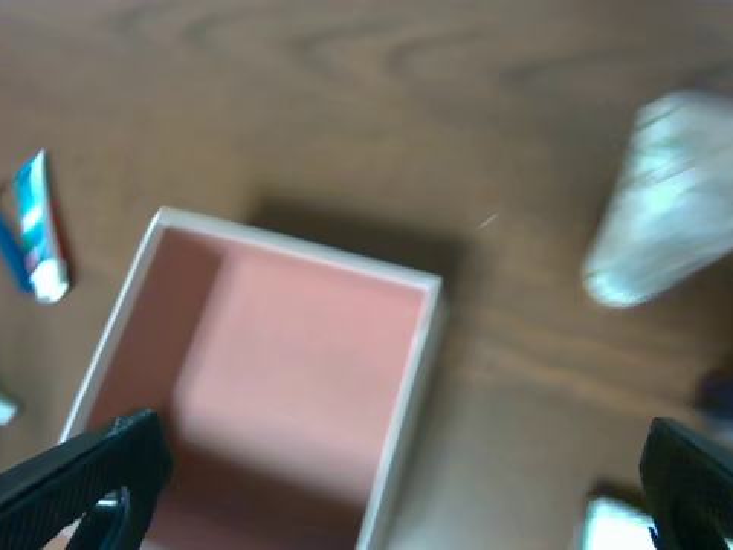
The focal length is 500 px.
<question>Which has more distance from the camera: point x=359, y=475 or point x=72, y=100?</question>
<answer>point x=72, y=100</answer>
<question>Along the viewing direction, how far away is point x=84, y=368? (Unit: inches) No need to be exact.</question>
<answer>~16 in</answer>
<question>Give an estimate of the distance between point x=449, y=514 and point x=674, y=37. (Unit: inches) No need to be exact.</question>
<answer>~16 in</answer>
<question>Is point x=242, y=474 or is point x=271, y=194 the farther one from the camera?</question>
<answer>point x=271, y=194</answer>
<question>Tell me if point x=449, y=514 is nearer to the camera than 8 in. Return a boolean.</question>
<answer>false</answer>
<question>Is point x=674, y=37 less than 10 in out from the lens? Return a boolean.</question>
<answer>false</answer>
<question>Estimate, in the real 3D scene, the distance from point x=271, y=194 to point x=242, y=474. (Unit: inches) No need to be exact.</question>
<answer>~9 in</answer>
